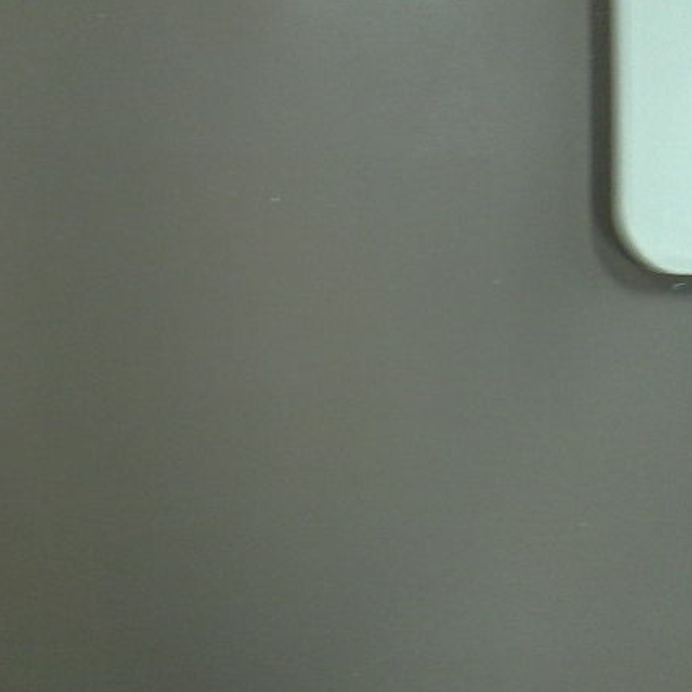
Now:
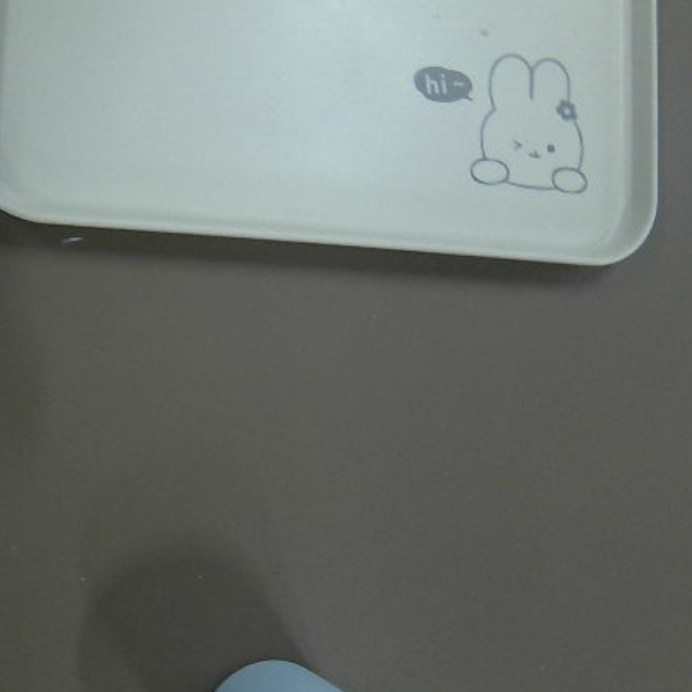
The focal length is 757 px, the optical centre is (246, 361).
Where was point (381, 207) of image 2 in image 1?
out of view
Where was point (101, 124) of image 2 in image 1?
out of view
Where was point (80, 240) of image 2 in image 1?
[686, 284]
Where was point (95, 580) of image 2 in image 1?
out of view
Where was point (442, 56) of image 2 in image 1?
out of view
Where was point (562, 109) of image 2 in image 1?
out of view
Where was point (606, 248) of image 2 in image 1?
out of view
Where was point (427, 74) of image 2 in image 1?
out of view
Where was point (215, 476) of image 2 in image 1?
out of view
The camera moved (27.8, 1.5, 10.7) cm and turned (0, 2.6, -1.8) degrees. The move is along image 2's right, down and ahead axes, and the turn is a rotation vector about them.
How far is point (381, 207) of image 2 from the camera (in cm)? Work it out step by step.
Same point in image 1: out of view, so can't triangulate
Depth ≈ 32.9 cm
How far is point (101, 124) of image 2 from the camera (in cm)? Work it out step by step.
Same point in image 1: out of view, so can't triangulate
Depth ≈ 30.3 cm
